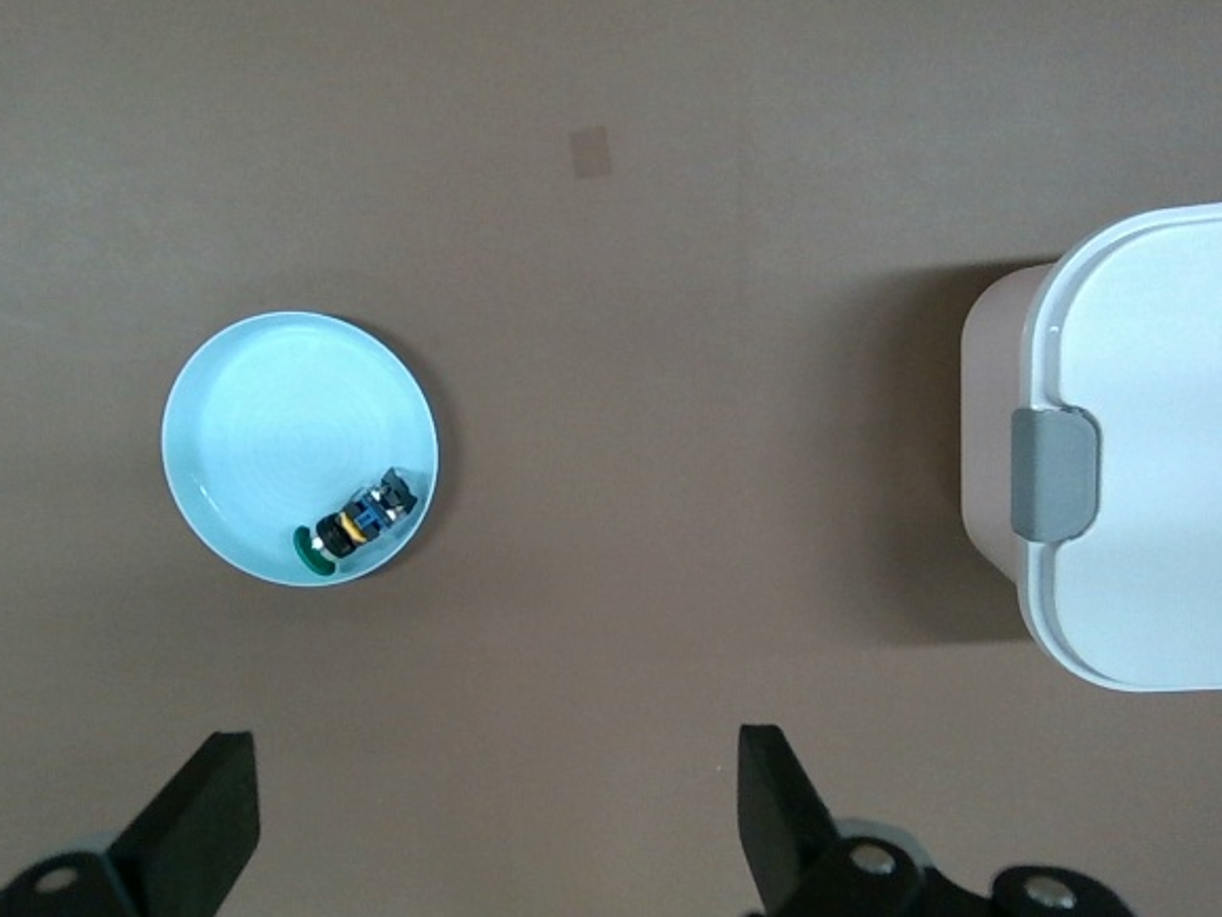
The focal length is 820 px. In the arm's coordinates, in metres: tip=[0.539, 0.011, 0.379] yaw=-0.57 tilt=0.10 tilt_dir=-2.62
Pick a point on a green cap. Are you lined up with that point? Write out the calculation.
Green cap: pixel (308, 551)
Going straight down, the gripper lands at: (566, 426)
Gap right in the image ≈ -0.169 m
Gap up in the image ≈ -0.077 m
Image right, in the arm's axes = (cos(yaw), sin(yaw)) = (cos(-0.57), sin(-0.57)) = (0.842, -0.540)
Image up, in the arm's axes = (-sin(yaw), cos(yaw)) = (0.540, 0.842)
Move = gap right × image right + gap up × image up = -0.169 × (0.842, -0.540) + (-0.077) × (0.540, 0.842) = (-0.184, 0.026) m
New position = tip + move = (0.539, 0.011) + (-0.184, 0.026) = (0.355, 0.037) m
Length of the move = √((-0.184)² + 0.026²) = 0.186 m
Lined up (within 0.02 m)? 0.186 ≥ 0.02, so no
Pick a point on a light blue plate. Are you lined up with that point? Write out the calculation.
Light blue plate: pixel (264, 418)
Going straight down, the gripper lands at: (566, 426)
Gap right in the image ≈ -0.205 m
Gap up in the image ≈ 0.008 m
Image right, in the arm's axes = (cos(yaw), sin(yaw)) = (cos(-0.57), sin(-0.57)) = (0.842, -0.540)
Image up, in the arm's axes = (-sin(yaw), cos(yaw)) = (0.540, 0.842)
Move = gap right × image right + gap up × image up = -0.205 × (0.842, -0.540) + 0.008 × (0.540, 0.842) = (-0.168, 0.117) m
New position = tip + move = (0.539, 0.011) + (-0.168, 0.117) = (0.371, 0.128) m
Length of the move = √((-0.168)² + 0.117²) = 0.205 m
Lined up (within 0.02 m)? 0.205 ≥ 0.02, so no
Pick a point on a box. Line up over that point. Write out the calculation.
Box: pixel (1140, 471)
Going straight down, the gripper lands at: (566, 426)
Gap right in the image ≈ 0.275 m
Gap up in the image ≈ 0.001 m
Image right, in the arm's axes = (cos(yaw), sin(yaw)) = (cos(-0.57), sin(-0.57)) = (0.842, -0.540)
Image up, in the arm's axes = (-sin(yaw), cos(yaw)) = (0.540, 0.842)
Move = gap right × image right + gap up × image up = 0.275 × (0.842, -0.540) + 0.001 × (0.540, 0.842) = (0.232, -0.148) m
New position = tip + move = (0.539, 0.011) + (0.232, -0.148) = (0.771, -0.137) m
Length of the move = √(0.232² + (-0.148)²) = 0.275 m
Already lined up (within 0.02 m)? 0.275 ≥ 0.02, so no
